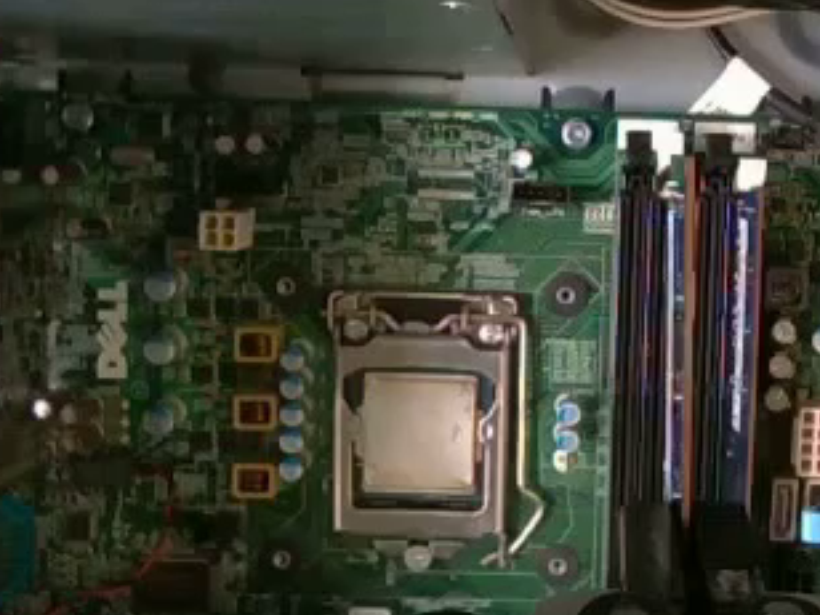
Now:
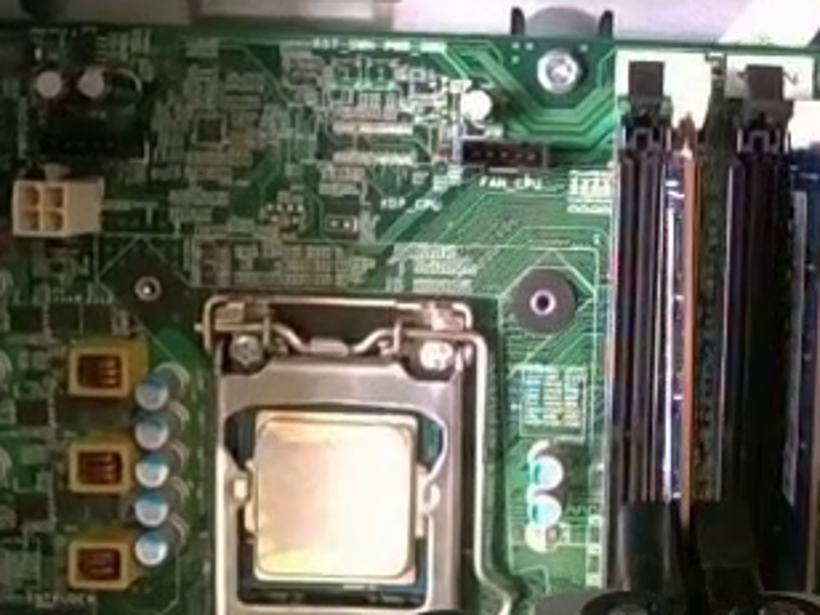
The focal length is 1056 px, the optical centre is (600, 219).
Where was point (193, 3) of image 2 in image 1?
[314, 83]
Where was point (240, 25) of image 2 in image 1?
[350, 99]
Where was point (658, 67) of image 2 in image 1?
[647, 135]
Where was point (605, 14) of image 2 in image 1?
[609, 92]
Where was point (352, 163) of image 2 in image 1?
[431, 198]
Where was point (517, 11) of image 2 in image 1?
[546, 90]
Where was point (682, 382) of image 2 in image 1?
[663, 351]
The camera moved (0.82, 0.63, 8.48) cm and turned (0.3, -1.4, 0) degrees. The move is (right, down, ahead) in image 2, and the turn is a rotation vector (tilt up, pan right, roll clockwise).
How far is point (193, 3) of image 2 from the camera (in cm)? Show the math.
Match in image 1: (314, 83)
Lens distortion: small
Corrected for the turn = (314, 83) rotated by (-0.3, 1.4, 0) degrees = (342, 89)
Parallax in x = 342 - 193 = 149 px
Pixels from centre = 342 - 600 = -258 px
Depth = (focal length * move right - pixels from centre * move ahead) / parallax = (1056 * 0.82 - (-258) * 8.48) / 149 = (865.92 - (-2187.84)) / 149 = 3053.76 / 149 = 20.5 cm
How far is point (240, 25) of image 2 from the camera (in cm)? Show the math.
Match in image 1: (350, 99)
Lens distortion: small
Corrected for the turn = (350, 99) rotated by (-0.3, 1.4, 0) degrees = (377, 105)
Parallax in x = 377 - 240 = 137 px
Pixels from centre = 377 - 600 = -223 px
Depth = (focal length * move right - pixels from centre * move ahead) / parallax = (1056 * 0.82 - (-223) * 8.48) / 137 = (865.92 - (-1891.04)) / 137 = 2756.96 / 137 = 20.1 cm
